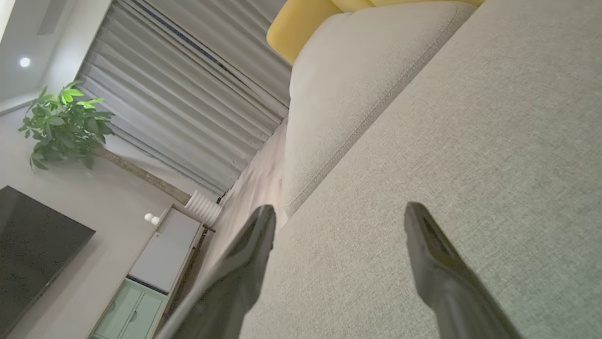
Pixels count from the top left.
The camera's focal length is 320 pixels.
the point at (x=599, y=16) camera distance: 0.2 m
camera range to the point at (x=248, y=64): 3.7 m
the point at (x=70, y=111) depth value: 3.1 m
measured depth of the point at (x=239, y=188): 3.7 m
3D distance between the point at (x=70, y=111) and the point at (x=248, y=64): 1.7 m
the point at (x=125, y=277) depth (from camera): 2.3 m
